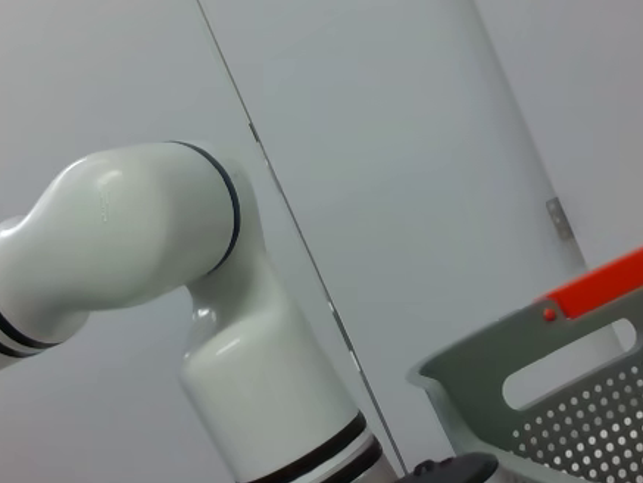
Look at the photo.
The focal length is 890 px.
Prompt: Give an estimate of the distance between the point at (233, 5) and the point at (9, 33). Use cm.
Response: ~23.7 centimetres

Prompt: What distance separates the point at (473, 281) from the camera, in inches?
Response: ~38.0 inches

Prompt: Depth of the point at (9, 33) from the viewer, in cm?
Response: ~93.1 centimetres

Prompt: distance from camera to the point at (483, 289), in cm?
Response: ~96.5 centimetres

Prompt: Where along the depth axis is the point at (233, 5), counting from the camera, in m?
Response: ~0.944 metres

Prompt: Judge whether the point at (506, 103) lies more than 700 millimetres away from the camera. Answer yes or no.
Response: yes

